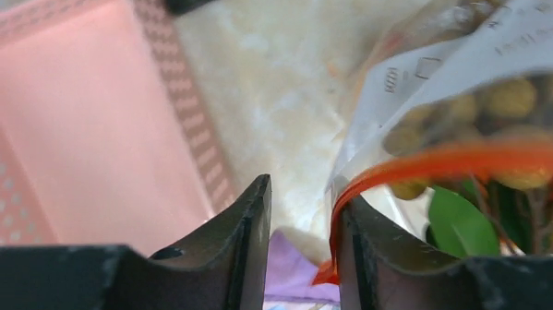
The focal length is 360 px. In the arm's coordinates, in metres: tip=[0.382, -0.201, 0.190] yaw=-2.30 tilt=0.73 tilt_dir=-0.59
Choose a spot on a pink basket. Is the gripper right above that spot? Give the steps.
Pink basket: at (112, 158)
Where the gripper would land: (329, 131)
Offset right in the picture ≈ -0.202 m
Offset up in the picture ≈ -0.024 m
Picture right, in the arm's axes = (cos(yaw), sin(yaw)) = (cos(-2.30), sin(-2.30)) = (-0.666, -0.746)
Picture up, in the arm's axes = (-sin(yaw), cos(yaw)) = (0.746, -0.666)
Move = offset right × picture right + offset up × picture up = -0.202 × (-0.666, -0.746) + (-0.024) × (0.746, -0.666) = (0.117, 0.167) m
Goal = tip + move = (0.382, -0.201) + (0.117, 0.167) = (0.499, -0.034) m
Length of the move = √(0.117² + 0.167²) = 0.204 m
Lined up (within 0.02 m)? 0.204 ≥ 0.02, so no
